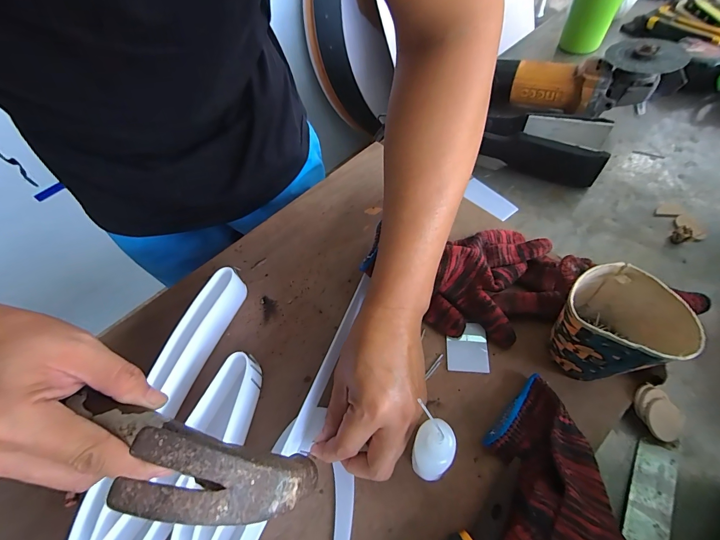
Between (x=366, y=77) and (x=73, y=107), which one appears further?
(x=366, y=77)

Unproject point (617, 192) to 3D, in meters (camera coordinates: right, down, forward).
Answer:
(0.331, -0.099, 0.445)

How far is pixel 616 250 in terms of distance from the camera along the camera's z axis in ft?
1.329

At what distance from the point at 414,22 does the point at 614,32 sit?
61.3 centimetres

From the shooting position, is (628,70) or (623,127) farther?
(623,127)

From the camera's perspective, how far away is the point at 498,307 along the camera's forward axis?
337 mm

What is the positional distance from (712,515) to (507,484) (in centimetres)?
16.1

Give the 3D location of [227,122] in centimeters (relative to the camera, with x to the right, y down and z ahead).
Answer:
(-15.9, -17.8, 41.3)

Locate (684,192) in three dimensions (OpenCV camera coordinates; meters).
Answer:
(0.402, -0.096, 0.429)

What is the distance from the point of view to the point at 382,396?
25.3 cm

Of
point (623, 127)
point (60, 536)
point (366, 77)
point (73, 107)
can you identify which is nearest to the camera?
point (73, 107)

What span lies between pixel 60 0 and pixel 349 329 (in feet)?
0.897

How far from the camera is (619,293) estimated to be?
0.294 m

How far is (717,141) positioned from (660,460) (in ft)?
1.451

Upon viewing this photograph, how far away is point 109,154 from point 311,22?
1037 millimetres

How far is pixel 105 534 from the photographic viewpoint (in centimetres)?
25.7

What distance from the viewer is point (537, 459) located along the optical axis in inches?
10.70

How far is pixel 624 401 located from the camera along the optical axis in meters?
0.303

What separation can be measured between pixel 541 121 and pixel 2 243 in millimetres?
1332

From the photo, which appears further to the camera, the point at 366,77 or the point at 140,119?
the point at 366,77

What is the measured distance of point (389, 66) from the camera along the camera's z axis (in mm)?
1191

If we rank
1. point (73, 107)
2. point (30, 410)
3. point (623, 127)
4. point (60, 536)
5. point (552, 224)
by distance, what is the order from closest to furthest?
point (30, 410) < point (73, 107) < point (60, 536) < point (552, 224) < point (623, 127)

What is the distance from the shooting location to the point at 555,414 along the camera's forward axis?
0.283 metres
